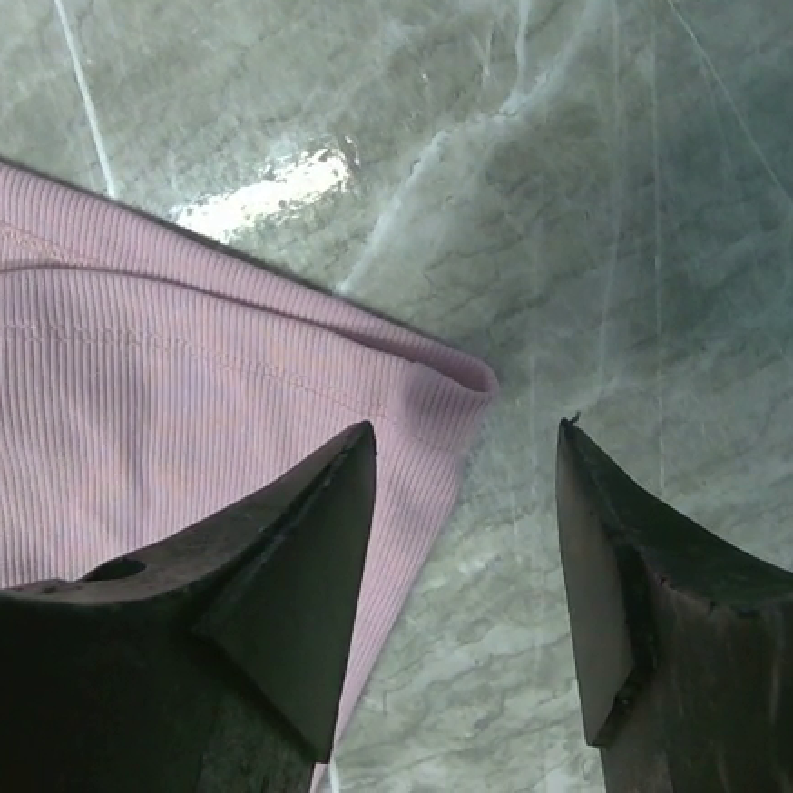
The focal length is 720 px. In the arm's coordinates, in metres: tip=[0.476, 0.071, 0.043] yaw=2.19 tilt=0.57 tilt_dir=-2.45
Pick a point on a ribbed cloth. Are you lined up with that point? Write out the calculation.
Ribbed cloth: pixel (104, 376)
Going straight down, the gripper lands at: (472, 393)
Offset right in the image ≈ -0.092 m
Offset up in the image ≈ 0.003 m
Image right, in the arm's axes = (cos(yaw), sin(yaw)) = (cos(2.19), sin(2.19)) = (-0.580, 0.814)
Image up, in the arm's axes = (-sin(yaw), cos(yaw)) = (-0.814, -0.580)
Move = offset right · image right + offset up · image up = -0.092 · (-0.580, 0.814) + 0.003 · (-0.814, -0.580) = (0.051, -0.077) m
Goal = tip + move = (0.476, 0.071) + (0.051, -0.077) = (0.527, -0.006) m
Distance to move = √(0.051² + (-0.077)²) = 0.092 m
Lined up (within 0.02 m)? 0.092 ≥ 0.02, so no
